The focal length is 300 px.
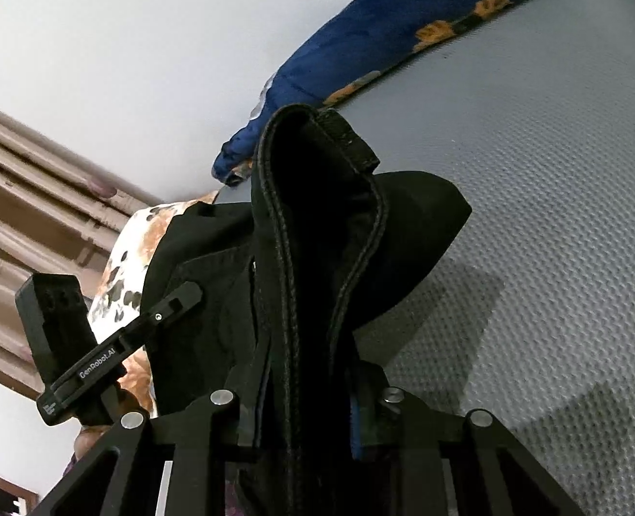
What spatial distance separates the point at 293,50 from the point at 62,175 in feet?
3.361

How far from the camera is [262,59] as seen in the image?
492mm

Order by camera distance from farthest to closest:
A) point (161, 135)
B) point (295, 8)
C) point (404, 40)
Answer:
point (161, 135)
point (295, 8)
point (404, 40)

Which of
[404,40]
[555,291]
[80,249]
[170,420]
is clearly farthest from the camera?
[80,249]

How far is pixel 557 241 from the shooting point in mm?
140

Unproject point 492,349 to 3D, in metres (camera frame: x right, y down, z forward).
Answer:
(0.104, 0.053, 0.150)

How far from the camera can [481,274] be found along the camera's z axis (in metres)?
0.175

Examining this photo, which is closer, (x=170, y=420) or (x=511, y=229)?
(x=170, y=420)

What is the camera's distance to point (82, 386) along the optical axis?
0.431 feet

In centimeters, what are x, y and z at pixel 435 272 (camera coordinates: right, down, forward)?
(8.5, 1.0, 20.3)

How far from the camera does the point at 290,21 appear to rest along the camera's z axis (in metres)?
0.406

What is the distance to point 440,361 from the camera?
6.74 inches

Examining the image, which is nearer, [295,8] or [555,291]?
[555,291]

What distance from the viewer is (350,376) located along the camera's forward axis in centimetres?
8.6

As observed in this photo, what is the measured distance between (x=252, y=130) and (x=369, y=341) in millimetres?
484

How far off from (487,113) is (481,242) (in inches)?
5.28

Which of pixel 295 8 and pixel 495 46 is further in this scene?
pixel 295 8

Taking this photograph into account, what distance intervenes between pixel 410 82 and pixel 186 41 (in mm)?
467

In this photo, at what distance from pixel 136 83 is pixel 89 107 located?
243 millimetres

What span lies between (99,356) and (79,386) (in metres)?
0.028

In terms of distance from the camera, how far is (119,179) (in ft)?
3.190

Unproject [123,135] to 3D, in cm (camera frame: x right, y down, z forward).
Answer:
(-60.8, -39.2, 74.0)

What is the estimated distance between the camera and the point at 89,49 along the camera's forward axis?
17.02 inches
